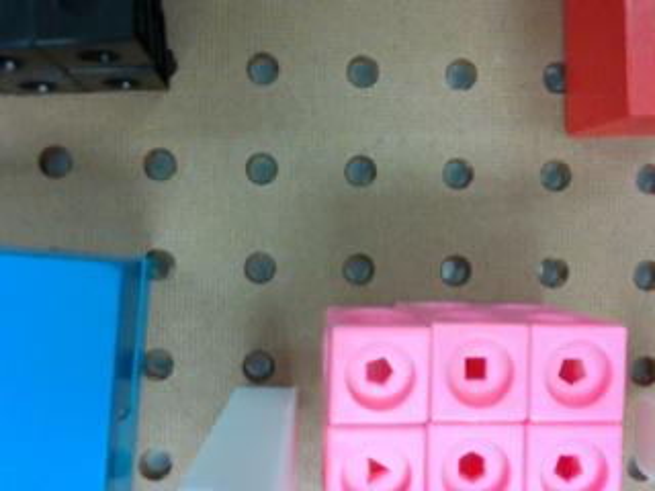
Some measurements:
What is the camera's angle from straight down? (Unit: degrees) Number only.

3

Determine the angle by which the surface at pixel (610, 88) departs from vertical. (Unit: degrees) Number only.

3

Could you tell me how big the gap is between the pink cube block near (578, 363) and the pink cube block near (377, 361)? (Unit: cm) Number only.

2.0

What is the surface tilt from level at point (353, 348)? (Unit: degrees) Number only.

10

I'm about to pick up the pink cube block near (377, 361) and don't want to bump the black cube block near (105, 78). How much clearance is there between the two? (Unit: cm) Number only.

6.5

